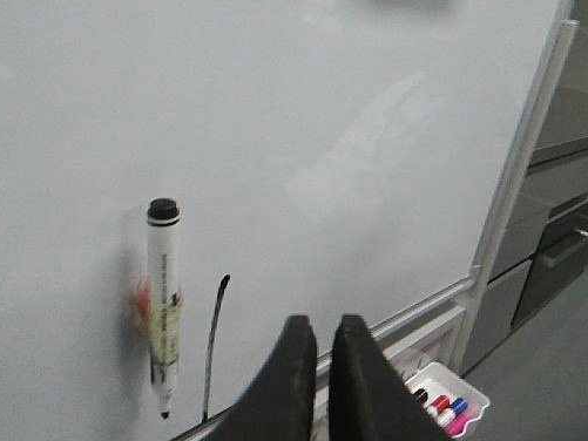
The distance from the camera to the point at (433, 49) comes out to 43 centimetres.
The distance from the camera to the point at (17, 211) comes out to 25 centimetres.
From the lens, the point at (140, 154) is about 28 centimetres away.
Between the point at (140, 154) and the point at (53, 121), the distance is 5 centimetres.
